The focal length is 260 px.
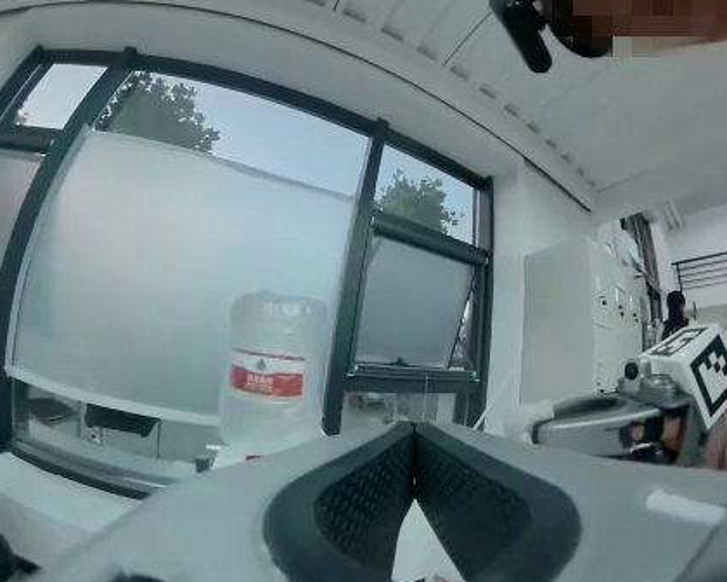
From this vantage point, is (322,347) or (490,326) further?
(490,326)

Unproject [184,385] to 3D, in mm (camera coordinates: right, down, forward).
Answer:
(-810, 409, 1053)

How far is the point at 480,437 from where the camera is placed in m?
0.09

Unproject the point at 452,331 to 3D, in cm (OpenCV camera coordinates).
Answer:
(57.4, 26.7, 161.3)

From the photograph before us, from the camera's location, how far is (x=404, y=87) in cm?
128.0

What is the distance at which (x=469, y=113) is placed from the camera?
4.595ft

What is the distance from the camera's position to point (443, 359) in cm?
158.8

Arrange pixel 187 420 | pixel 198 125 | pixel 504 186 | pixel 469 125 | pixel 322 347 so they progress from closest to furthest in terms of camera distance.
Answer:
pixel 322 347 → pixel 187 420 → pixel 198 125 → pixel 469 125 → pixel 504 186

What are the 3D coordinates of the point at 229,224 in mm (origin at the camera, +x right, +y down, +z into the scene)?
(-648, -316, 1208)

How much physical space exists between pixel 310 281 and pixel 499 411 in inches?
49.83

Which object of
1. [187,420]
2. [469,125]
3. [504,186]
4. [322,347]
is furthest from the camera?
[504,186]

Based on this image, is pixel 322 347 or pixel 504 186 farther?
pixel 504 186

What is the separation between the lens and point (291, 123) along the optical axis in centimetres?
139.9

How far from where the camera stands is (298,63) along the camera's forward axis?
1199mm

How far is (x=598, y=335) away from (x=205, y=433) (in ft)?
6.22

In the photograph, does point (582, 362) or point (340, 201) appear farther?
point (340, 201)

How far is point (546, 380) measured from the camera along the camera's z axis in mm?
1075

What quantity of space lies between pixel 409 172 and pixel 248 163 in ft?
3.24

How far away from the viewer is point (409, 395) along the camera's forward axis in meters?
1.51

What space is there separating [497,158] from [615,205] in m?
1.45

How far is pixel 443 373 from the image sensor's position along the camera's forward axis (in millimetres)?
1395

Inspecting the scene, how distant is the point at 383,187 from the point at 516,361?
129.6cm

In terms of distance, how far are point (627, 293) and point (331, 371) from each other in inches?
69.35
